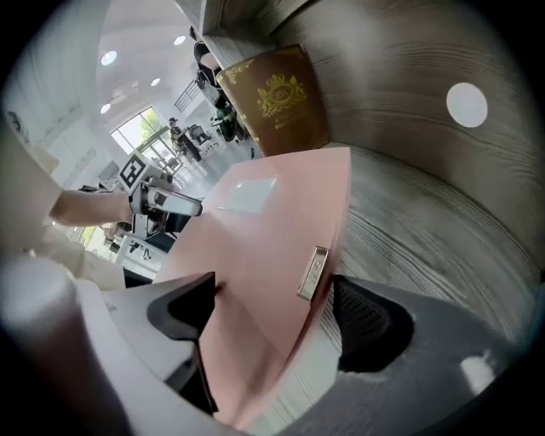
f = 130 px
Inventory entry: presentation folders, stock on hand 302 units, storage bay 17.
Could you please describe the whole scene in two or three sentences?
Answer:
A pink, book-like item with a small metallic plate on its edge is in front of the camera, beside a grey wood-grain surface. A brown book with a gold emblem stands behind it. In the background is a bright room with ceiling lights, a window and people.
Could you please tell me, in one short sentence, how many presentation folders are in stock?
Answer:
There are 302 units in stock.
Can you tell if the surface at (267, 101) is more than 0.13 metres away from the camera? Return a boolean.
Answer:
True
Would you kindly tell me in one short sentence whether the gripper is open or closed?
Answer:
The gripper is open, with its fingers apart.
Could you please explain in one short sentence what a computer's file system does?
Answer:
A file system organises how data is stored and retrieved on a storage device.
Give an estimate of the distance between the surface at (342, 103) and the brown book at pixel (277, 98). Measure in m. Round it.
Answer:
Around 0.12 metres.
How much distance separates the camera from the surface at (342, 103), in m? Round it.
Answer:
Around 0.17 metres.
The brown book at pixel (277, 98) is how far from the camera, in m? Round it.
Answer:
Around 0.18 metres.
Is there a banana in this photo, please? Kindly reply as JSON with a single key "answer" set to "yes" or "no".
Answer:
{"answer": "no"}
